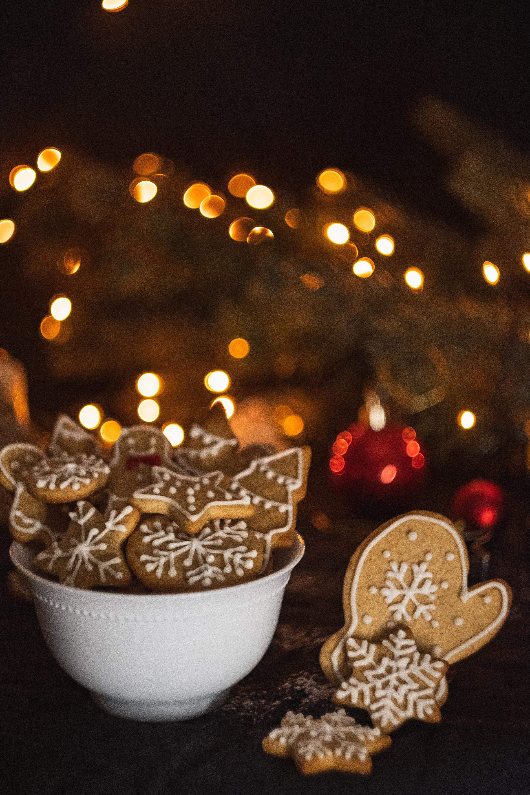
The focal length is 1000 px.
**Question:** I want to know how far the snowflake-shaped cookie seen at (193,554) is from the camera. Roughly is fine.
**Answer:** 46 centimeters

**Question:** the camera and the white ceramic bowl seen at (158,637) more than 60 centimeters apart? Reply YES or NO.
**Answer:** NO

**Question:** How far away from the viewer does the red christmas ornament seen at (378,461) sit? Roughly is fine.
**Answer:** 70 centimeters

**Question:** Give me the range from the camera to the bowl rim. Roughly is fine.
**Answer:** 44 centimeters

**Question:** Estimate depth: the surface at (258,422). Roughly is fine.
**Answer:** 78 centimeters

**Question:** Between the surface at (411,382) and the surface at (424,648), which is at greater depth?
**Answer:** The surface at (411,382)

